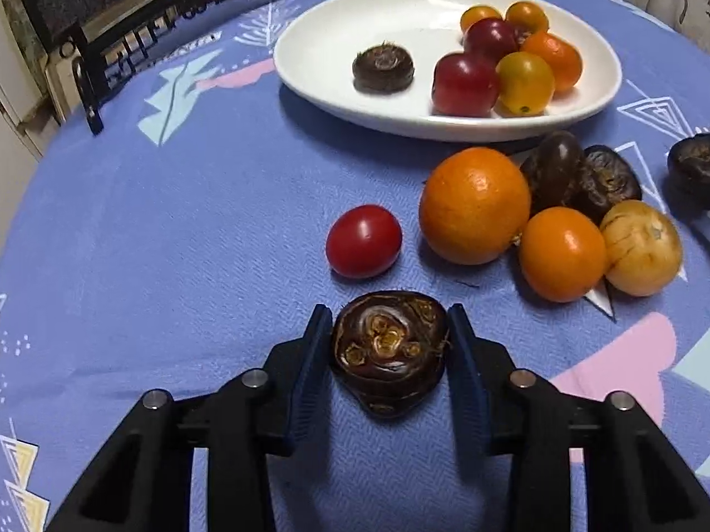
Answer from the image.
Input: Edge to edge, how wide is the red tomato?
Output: Approx. 3.1 centimetres.
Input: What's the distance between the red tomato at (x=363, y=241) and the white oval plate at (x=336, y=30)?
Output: Approx. 22.3 centimetres.
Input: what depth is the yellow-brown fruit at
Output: Approx. 10.4 centimetres.
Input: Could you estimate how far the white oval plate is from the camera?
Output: Approx. 26.0 centimetres.
